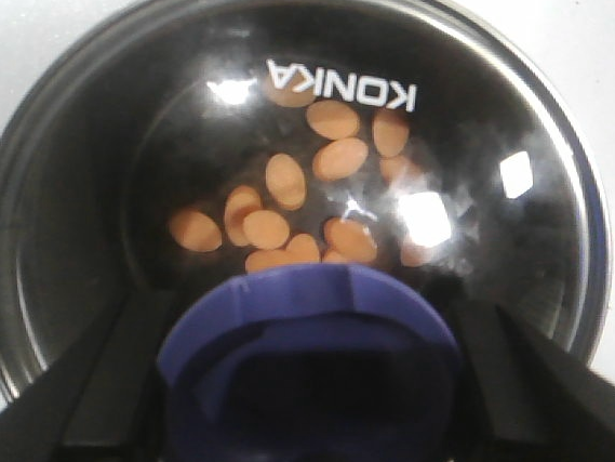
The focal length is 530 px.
pixel <473, 155> camera depth: 21.1 centimetres
pixel <5, 271> camera depth: 16.8 centimetres
depth difference (pixel <174, 255> farther than pixel <310, 367>): 15.2 centimetres
